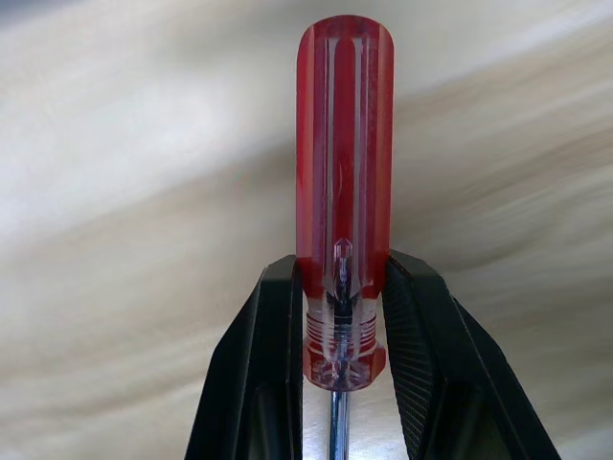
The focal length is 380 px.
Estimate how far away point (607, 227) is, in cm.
11.9
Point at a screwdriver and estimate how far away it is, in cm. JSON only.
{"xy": [346, 52], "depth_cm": 8.0}
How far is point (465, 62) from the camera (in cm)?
11.9
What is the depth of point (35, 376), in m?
0.147
